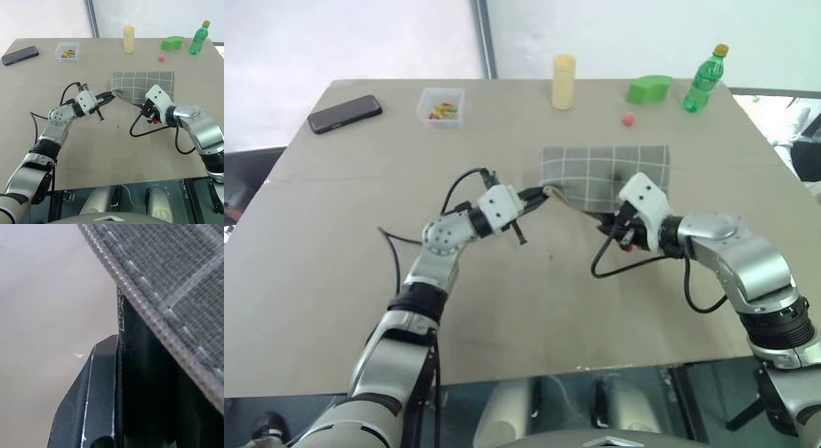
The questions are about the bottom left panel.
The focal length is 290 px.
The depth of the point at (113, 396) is 0.063m.
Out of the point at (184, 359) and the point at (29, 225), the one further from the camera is the point at (29, 225).
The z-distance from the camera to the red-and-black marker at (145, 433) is 0.073m.
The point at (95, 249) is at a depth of 0.061m.
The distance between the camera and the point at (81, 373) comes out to 0.069m.
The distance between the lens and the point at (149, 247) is 0.062m.
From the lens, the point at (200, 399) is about 0.061m away.
